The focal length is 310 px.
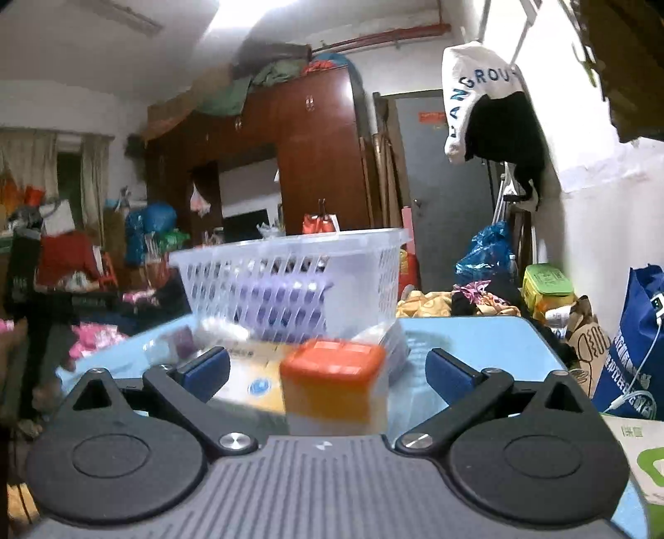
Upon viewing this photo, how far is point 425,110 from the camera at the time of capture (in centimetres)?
242.7

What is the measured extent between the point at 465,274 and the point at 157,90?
432.1 cm

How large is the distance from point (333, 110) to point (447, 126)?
1.023m

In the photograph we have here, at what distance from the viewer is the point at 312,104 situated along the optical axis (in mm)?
2446

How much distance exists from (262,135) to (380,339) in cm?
285.8

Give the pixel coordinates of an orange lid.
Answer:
(333, 360)

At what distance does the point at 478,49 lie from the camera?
104.1 centimetres

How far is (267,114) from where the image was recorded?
8.534ft

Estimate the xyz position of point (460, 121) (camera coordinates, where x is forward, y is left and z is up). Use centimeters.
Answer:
(105.7, -53.4, 63.1)

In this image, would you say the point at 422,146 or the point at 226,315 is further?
the point at 422,146

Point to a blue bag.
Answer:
(635, 343)

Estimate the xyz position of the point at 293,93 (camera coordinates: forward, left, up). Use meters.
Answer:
(2.479, 0.320, 1.684)

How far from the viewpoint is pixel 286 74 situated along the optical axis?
244.5cm

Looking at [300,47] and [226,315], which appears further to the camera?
[300,47]

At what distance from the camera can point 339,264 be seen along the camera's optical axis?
276mm

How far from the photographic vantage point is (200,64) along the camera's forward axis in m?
2.931

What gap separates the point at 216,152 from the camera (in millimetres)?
2869

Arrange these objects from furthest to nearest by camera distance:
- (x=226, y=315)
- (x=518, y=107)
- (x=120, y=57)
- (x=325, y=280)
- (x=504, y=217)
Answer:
(x=120, y=57), (x=504, y=217), (x=518, y=107), (x=226, y=315), (x=325, y=280)

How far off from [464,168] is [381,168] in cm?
76.4
